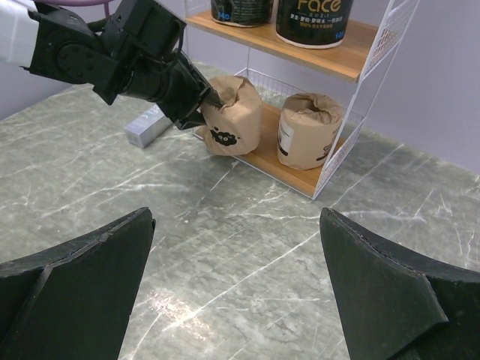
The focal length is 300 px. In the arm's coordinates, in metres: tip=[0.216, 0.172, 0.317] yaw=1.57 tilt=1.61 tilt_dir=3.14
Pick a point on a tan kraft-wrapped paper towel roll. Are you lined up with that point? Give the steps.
Tan kraft-wrapped paper towel roll: at (310, 119)
Going straight down, the gripper lands at: (235, 354)
Gap right in the picture ~ 0.120 m
Gap up in the picture ~ 0.327 m
Picture right, in the arm's axes = (cos(yaw), sin(yaw)) = (cos(1.57), sin(1.57)) = (0.001, 1.000)
Picture up, in the arm's axes = (-sin(yaw), cos(yaw)) = (-1.000, 0.001)
Move = gap right * picture right + gap up * picture up = 0.120 * (0.001, 1.000) + 0.327 * (-1.000, 0.001) = (-0.327, 0.120) m
Goal = tip + move = (0.216, 0.172) + (-0.327, 0.120) = (-0.111, 0.292) m
Length of the move = sqrt((-0.327)**2 + 0.120**2) = 0.348 m
Lined up (within 0.02 m)? 0.348 >= 0.02, so no
